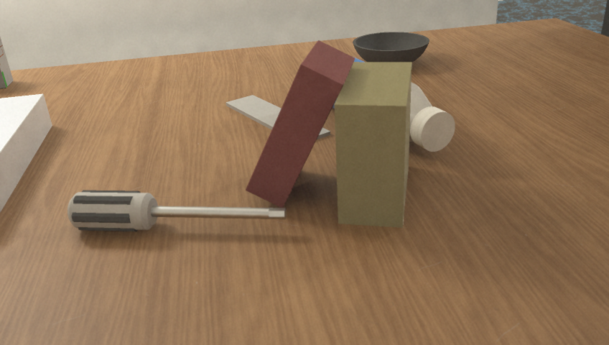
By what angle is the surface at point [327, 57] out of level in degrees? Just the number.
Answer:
27
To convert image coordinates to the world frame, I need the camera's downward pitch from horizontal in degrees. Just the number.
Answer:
27
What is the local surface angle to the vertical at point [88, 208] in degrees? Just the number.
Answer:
38
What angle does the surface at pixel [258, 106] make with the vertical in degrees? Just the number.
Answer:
90
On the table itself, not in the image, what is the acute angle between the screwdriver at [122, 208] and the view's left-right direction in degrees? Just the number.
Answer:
7
